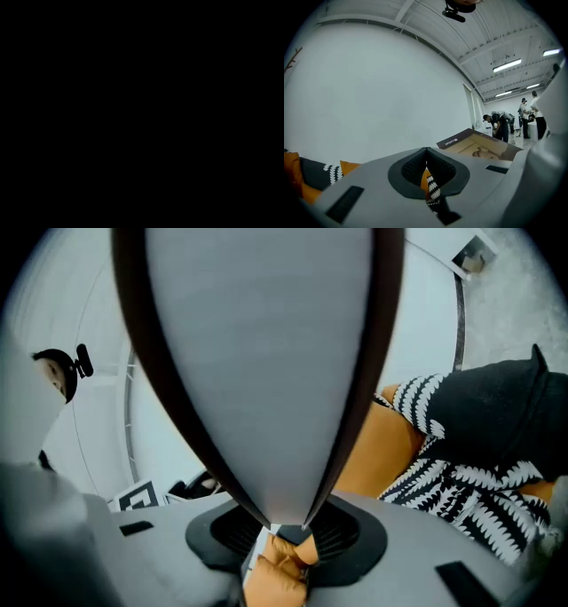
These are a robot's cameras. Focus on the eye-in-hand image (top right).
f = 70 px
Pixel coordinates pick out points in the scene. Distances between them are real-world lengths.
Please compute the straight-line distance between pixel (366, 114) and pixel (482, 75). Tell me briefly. Straight-line distance, pixel (366, 114) to pixel (482, 75): 149.8 inches.
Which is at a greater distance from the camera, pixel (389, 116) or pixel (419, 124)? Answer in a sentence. Ranking pixel (389, 116) and pixel (419, 124) by depth, the farther comes out as pixel (419, 124).
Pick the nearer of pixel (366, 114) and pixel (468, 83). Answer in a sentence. Comparing how far pixel (366, 114) and pixel (468, 83) are from the camera, the nearer is pixel (366, 114).
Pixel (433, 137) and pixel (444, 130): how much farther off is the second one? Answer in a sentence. The depth offset of pixel (444, 130) relative to pixel (433, 137) is 5.2 inches.
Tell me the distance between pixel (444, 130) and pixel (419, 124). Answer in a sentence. The distance from pixel (444, 130) to pixel (419, 124) is 15.8 inches.
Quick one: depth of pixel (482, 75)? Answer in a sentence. The depth of pixel (482, 75) is 83.3 inches.
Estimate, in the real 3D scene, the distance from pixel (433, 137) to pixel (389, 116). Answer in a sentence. The distance separating pixel (433, 137) and pixel (389, 116) is roughly 21.1 inches.
